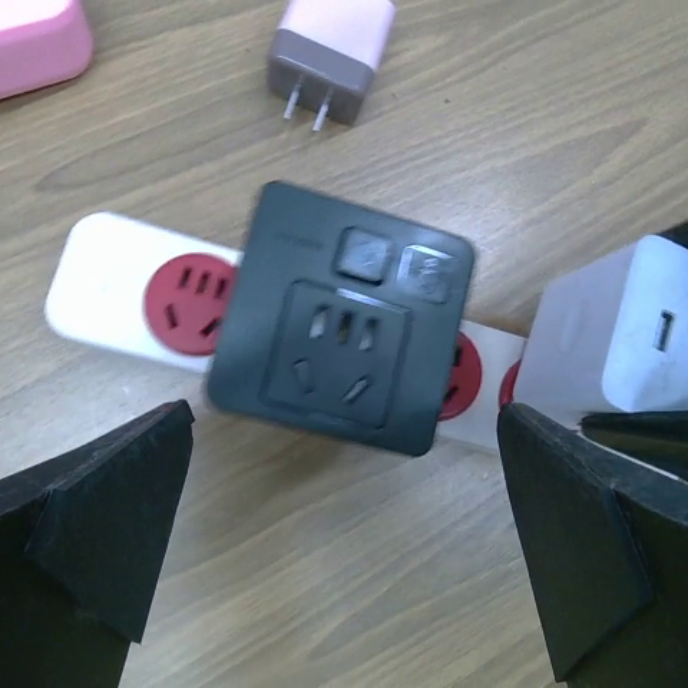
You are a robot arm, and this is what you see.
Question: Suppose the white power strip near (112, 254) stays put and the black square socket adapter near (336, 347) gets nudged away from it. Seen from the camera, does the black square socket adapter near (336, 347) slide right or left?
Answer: Right

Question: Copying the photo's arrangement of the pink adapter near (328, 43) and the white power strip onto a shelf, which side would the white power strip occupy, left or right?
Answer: Left

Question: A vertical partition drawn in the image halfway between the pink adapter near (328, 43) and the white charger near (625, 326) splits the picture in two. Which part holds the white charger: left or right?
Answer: Right

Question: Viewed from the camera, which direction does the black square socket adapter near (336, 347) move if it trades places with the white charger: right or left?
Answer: Right

